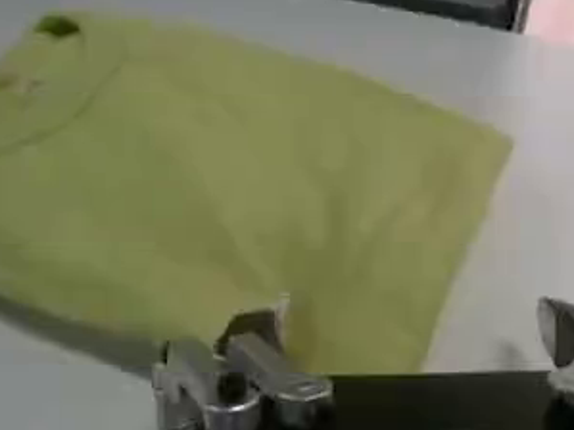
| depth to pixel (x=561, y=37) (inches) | 51 |
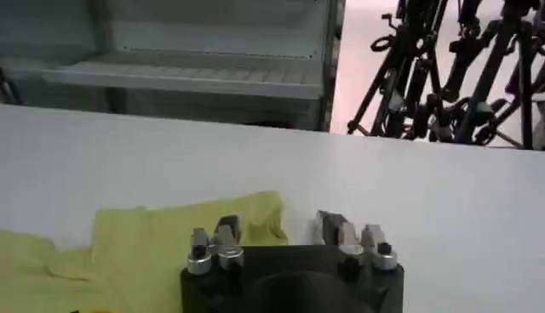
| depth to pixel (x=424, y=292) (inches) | 7 |
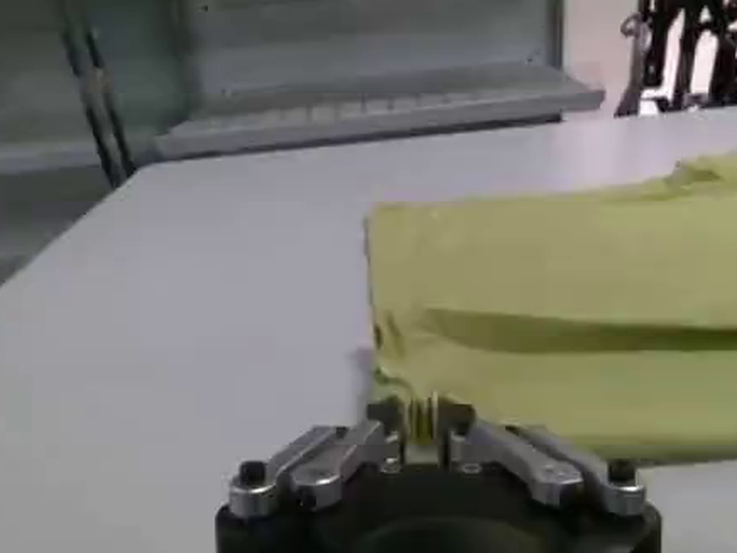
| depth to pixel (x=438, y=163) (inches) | 23 |
